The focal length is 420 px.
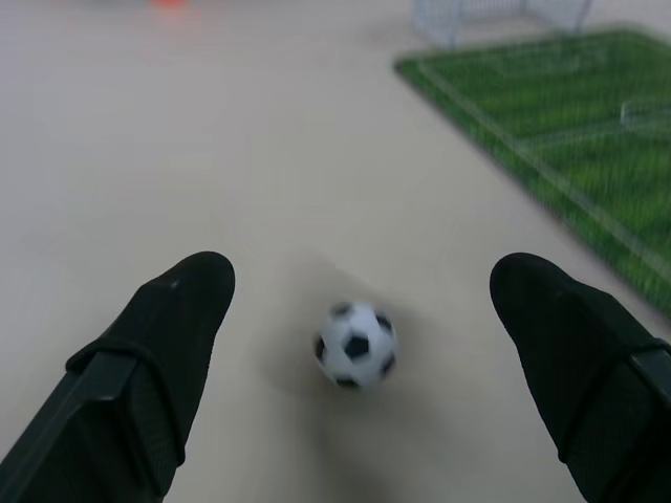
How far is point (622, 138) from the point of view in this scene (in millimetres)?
203

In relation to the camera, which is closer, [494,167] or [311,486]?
[311,486]

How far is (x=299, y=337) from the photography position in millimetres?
125

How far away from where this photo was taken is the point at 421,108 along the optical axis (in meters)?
0.233

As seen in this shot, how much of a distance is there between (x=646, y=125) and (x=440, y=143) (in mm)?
110

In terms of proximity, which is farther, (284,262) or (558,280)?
(284,262)

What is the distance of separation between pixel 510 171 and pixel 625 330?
13.6 cm

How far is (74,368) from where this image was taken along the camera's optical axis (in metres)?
0.062

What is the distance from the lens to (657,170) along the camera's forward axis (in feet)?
0.604

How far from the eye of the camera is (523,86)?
248 mm

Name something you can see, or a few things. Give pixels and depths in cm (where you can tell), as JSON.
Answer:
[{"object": "field mat", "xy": [556, 126], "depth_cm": 21.4}, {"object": "soccer ball", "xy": [356, 344], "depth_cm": 11.1}, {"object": "pale table", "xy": [189, 136]}, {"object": "goal", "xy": [493, 14]}]

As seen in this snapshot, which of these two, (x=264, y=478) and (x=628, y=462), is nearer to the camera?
(x=628, y=462)

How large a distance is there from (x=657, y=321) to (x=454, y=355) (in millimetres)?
68

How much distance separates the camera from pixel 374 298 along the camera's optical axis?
0.137m

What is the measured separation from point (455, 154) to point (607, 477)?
15.9 cm

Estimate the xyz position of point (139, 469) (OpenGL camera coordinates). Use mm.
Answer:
(-31, -34, -64)

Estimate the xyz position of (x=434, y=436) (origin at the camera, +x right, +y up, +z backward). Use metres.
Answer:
(0.025, -0.047, -0.105)

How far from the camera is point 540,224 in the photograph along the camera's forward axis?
0.162 m
